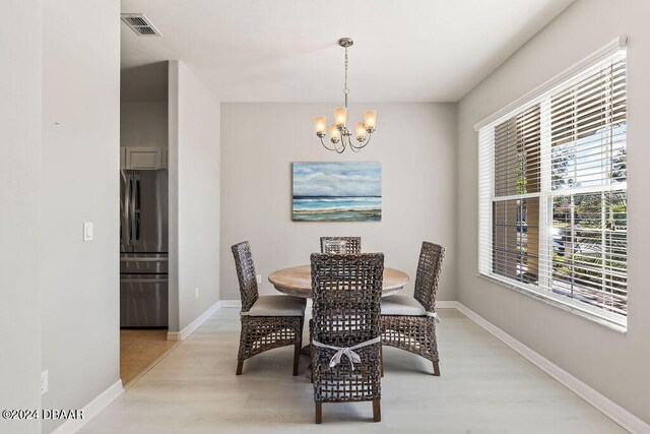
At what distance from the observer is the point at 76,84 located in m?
2.05

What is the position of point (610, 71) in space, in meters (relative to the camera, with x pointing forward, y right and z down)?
(2.20, 1.76, -0.89)

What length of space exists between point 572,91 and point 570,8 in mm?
583

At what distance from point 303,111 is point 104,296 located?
330 cm

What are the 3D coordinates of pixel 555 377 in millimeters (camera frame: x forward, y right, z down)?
(2629, 1690, 1179)

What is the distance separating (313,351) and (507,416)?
1.23 m

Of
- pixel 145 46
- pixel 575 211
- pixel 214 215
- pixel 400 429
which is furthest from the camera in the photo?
pixel 214 215

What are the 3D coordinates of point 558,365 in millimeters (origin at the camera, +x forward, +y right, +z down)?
(2629, 1712, 1089)

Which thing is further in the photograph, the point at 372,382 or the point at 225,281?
the point at 225,281

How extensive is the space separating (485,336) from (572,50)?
8.45 ft

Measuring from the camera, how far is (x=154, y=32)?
2.96 m

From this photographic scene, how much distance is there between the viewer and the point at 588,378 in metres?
2.33

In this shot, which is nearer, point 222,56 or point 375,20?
point 375,20

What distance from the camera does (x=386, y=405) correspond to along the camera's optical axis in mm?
2279

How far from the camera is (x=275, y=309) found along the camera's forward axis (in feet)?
9.00

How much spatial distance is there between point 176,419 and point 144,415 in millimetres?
213

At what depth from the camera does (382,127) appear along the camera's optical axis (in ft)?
15.6

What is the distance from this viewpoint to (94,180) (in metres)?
2.20

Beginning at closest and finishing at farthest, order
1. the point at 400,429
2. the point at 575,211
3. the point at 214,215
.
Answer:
the point at 400,429 < the point at 575,211 < the point at 214,215

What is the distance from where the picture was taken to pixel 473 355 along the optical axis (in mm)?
3078

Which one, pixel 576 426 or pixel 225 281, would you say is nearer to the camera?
pixel 576 426

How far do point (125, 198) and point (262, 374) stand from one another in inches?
97.1

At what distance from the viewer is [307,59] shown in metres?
3.45
